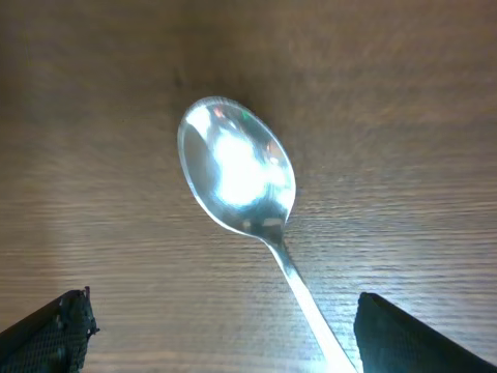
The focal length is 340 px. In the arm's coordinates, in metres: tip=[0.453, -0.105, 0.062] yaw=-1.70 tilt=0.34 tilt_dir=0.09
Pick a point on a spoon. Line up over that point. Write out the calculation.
Spoon: pixel (233, 155)
Going straight down, the gripper lands at: (229, 246)
Gap right in the image ≈ 0.002 m
Gap up in the image ≈ 0.042 m
Image right, in the arm's axes = (cos(yaw), sin(yaw)) = (cos(-1.70), sin(-1.70)) = (-0.129, -0.992)
Image up, in the arm's axes = (-sin(yaw), cos(yaw)) = (0.992, -0.129)
Move = gap right × image right + gap up × image up = 0.002 × (-0.129, -0.992) + 0.042 × (0.992, -0.129) = (0.041, -0.007) m
Goal = tip + move = (0.453, -0.105) + (0.041, -0.007) = (0.494, -0.112) m
Length of the move = √(0.041² + (-0.007)²) = 0.042 m
Lined up already (within 0.02 m)? 0.042 ≥ 0.02, so no
